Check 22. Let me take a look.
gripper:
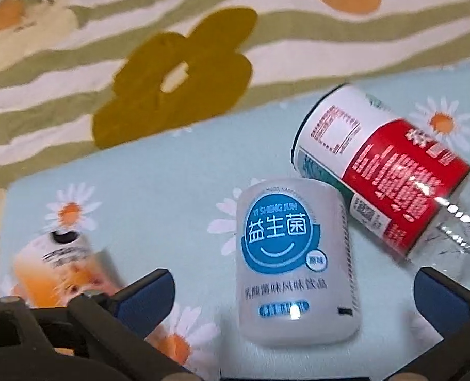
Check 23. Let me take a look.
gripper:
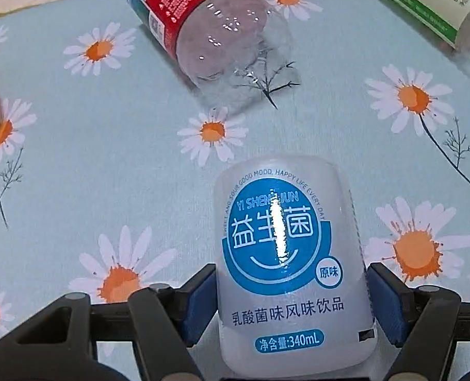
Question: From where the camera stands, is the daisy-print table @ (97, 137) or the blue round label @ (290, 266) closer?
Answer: blue round label

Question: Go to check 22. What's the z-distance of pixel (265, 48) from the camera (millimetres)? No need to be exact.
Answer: 514

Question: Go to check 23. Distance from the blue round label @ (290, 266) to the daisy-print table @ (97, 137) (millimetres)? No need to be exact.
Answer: 160

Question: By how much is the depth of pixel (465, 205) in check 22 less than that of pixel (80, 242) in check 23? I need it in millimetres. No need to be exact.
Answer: 35

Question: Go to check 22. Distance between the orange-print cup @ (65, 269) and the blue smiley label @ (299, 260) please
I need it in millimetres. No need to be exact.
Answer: 124

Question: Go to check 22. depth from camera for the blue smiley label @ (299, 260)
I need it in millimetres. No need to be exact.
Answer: 163

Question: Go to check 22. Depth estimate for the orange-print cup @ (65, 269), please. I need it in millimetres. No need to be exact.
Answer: 192

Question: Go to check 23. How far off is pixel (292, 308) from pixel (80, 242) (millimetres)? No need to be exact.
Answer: 132

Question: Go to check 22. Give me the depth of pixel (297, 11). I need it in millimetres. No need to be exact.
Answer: 543

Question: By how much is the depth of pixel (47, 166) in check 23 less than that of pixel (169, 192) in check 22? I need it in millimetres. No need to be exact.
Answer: 42

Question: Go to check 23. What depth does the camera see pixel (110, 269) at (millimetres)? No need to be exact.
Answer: 188

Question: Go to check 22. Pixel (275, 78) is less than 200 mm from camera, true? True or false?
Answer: False.

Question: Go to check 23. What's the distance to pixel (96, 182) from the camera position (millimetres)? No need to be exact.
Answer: 212

